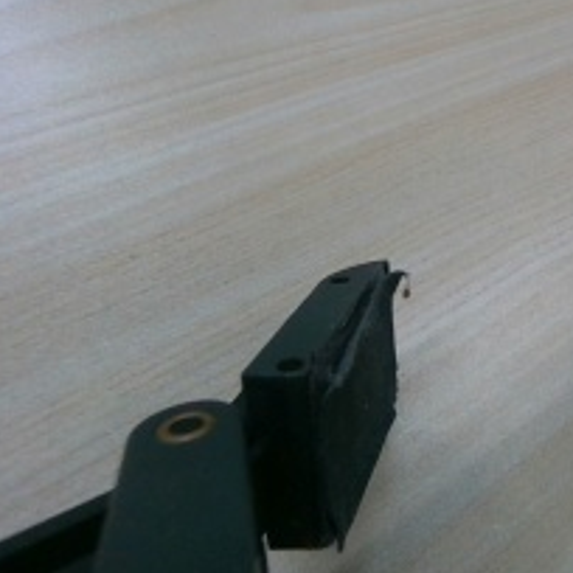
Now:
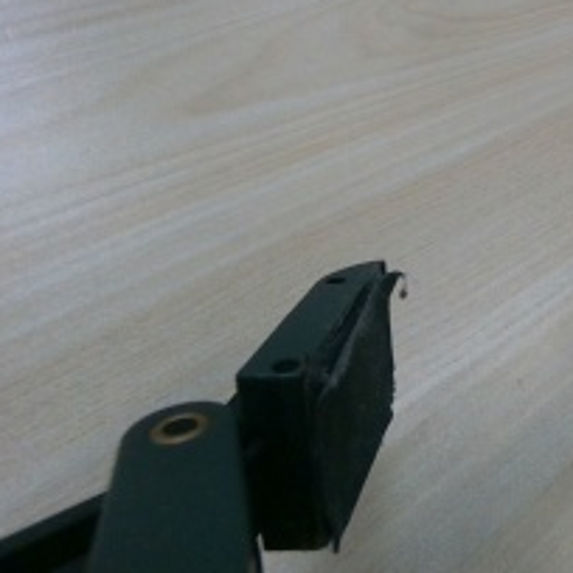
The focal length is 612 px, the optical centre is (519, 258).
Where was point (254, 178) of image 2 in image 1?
[365, 73]
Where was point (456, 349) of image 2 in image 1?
[557, 237]
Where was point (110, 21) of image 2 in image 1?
out of view
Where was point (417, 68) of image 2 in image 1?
out of view
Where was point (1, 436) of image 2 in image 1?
[166, 273]
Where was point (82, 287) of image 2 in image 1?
[221, 155]
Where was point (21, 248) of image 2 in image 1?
[164, 117]
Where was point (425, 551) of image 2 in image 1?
[538, 402]
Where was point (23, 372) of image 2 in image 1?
[178, 222]
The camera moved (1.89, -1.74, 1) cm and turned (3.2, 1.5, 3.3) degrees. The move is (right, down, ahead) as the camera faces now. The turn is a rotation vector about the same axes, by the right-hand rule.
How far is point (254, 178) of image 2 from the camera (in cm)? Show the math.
In image 1: (365, 73)
Lens distortion: small
Corrected for the turn = (365, 73) rotated by (-3.2, -1.5, -3.3) degrees = (341, 118)
Shift in x = 341 - 254 = 87 px
Pixels from centre = 341 - 519 = -178 px
Depth = (focal length * move right - pixels from centre * move ahead) / shift = (612 * 1.89 - (-178) * 1) / 87 = (1156.68 - (-178)) / 87 = 1334.68 / 87 = 15.3 cm
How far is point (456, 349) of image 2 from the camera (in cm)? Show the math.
In image 1: (557, 237)
Lens distortion: small
Corrected for the turn = (557, 237) rotated by (-3.2, -1.5, -3.3) degrees = (541, 269)
Shift in x = 541 - 456 = 85 px
Pixels from centre = 541 - 519 = 22 px
Depth = (focal length * move right - pixels from centre * move ahead) / shift = (612 * 1.89 - 22 * 1) / 85 = (1156.68 - 22) / 85 = 1134.68 / 85 = 13.3 cm
